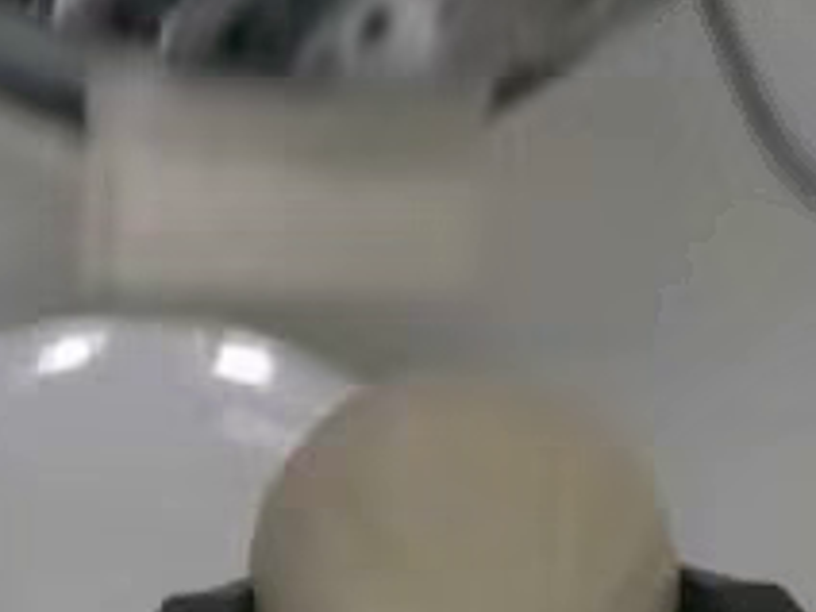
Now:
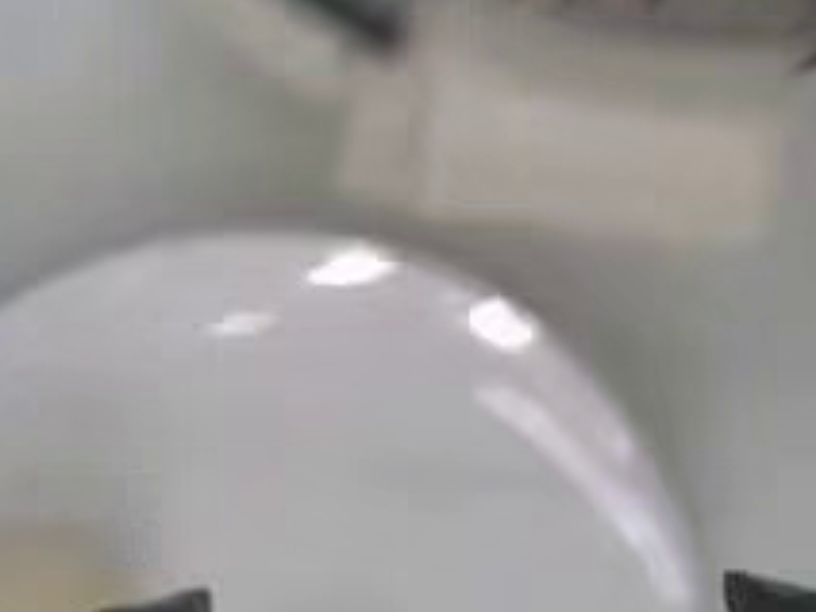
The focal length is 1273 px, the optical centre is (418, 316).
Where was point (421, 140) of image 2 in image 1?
[119, 223]
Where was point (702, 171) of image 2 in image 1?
[404, 212]
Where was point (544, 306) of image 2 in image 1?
[355, 353]
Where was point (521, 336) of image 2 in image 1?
[329, 388]
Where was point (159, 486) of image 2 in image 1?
out of view
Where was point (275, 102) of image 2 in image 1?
[55, 192]
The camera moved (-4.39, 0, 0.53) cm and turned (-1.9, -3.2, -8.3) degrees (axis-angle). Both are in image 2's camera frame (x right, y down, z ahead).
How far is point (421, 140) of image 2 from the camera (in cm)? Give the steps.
In image 1: (119, 223)
Lens distortion: small
Corrected for the turn = (119, 223) rotated by (1.9, 3.2, 8.3) degrees = (211, 145)
Shift in x = 211 - 421 = -210 px
Pixels from centre = 211 - 418 = -207 px
Depth = (focal length * move right - pixels from centre * move ahead) / shift = (1273 * (-4.39) - (-207) * 0.53) / (-210) = (-5588.47 - (-109.71)) / (-210) = -5478.76 / (-210) = 26.1 cm
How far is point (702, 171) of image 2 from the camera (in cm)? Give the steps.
In image 1: (404, 212)
Lens distortion: small
Corrected for the turn = (404, 212) rotated by (1.9, 3.2, 8.3) degrees = (493, 174)
Shift in x = 493 - 702 = -209 px
Pixels from centre = 493 - 418 = 75 px
Depth = (focal length * move right - pixels from centre * move ahead) / shift = (1273 * (-4.39) - 75 * 0.53) / (-209) = (-5588.47 - 39.75) / (-209) = -5628.22 / (-209) = 26.9 cm
